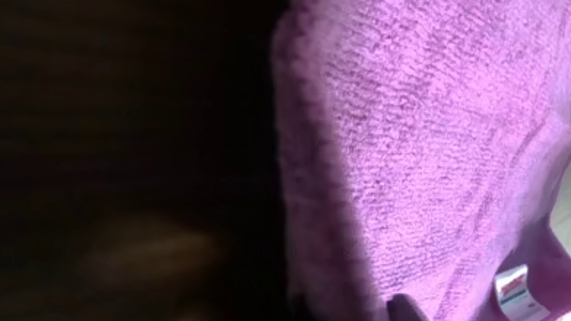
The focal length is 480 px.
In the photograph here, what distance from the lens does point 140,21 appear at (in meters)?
0.066

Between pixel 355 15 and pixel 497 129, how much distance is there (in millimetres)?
105

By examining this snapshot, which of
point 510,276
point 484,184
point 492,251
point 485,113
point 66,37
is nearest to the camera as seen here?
point 66,37

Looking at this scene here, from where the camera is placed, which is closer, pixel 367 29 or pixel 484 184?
pixel 367 29

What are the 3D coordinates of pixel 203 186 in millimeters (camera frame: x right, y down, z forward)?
(-14, 4, 85)

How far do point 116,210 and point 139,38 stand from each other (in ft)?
0.085

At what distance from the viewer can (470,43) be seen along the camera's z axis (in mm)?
132

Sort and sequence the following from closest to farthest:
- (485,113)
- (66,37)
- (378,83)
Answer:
(66,37) < (378,83) < (485,113)

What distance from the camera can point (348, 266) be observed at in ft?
0.273

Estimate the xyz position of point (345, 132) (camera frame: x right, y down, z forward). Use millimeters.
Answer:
(14, -6, 105)

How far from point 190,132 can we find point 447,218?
123 millimetres

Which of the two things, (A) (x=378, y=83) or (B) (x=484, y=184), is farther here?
(B) (x=484, y=184)

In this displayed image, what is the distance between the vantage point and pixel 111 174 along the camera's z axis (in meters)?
0.072

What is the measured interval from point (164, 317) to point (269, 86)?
46mm

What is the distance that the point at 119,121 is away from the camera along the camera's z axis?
0.069 m

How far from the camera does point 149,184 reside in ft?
0.253

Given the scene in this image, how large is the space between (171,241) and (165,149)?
1.8 centimetres

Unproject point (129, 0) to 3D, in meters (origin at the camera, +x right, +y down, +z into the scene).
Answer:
(-0.020, -0.021, 0.063)

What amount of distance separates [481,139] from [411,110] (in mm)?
58

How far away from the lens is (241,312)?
10.6 cm

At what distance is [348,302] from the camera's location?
8.2cm

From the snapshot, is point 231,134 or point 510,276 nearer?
point 231,134

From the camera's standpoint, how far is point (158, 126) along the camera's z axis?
7.4cm
